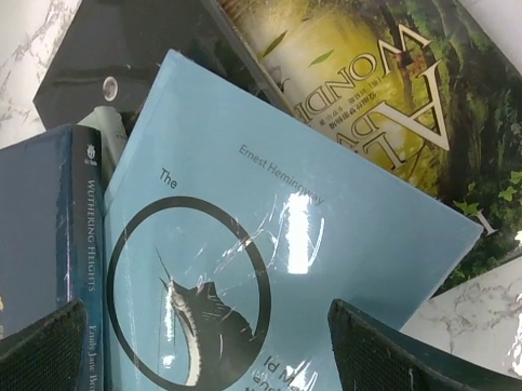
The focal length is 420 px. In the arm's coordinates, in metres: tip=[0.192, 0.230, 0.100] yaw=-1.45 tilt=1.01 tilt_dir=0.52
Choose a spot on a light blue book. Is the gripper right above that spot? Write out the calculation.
Light blue book: at (245, 221)
Going straight down, the gripper lands at: (247, 301)
Gap right in the image ≈ 0.001 m
Gap up in the image ≈ 0.033 m
Image right, in the arm's axes = (cos(yaw), sin(yaw)) = (cos(-1.45), sin(-1.45)) = (0.121, -0.993)
Image up, in the arm's axes = (-sin(yaw), cos(yaw)) = (0.993, 0.121)
Move = gap right × image right + gap up × image up = 0.001 × (0.121, -0.993) + 0.033 × (0.993, 0.121) = (0.033, 0.003) m
New position = tip + move = (0.192, 0.230) + (0.033, 0.003) = (0.225, 0.233) m
Distance to move = √(0.033² + 0.003²) = 0.033 m
Lined up (within 0.02 m)? 0.033 ≥ 0.02, so no
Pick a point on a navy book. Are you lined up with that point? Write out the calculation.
Navy book: at (24, 204)
Going straight down, the gripper lands at: (247, 301)
Gap right in the image ≈ -0.122 m
Gap up in the image ≈ 0.048 m
Image right, in the arm's axes = (cos(yaw), sin(yaw)) = (cos(-1.45), sin(-1.45)) = (0.121, -0.993)
Image up, in the arm's axes = (-sin(yaw), cos(yaw)) = (0.993, 0.121)
Move = gap right × image right + gap up × image up = -0.122 × (0.121, -0.993) + 0.048 × (0.993, 0.121) = (0.033, 0.127) m
New position = tip + move = (0.192, 0.230) + (0.033, 0.127) = (0.225, 0.357) m
Distance to move = √(0.033² + 0.127²) = 0.131 m
Lined up (within 0.02 m)? 0.131 ≥ 0.02, so no
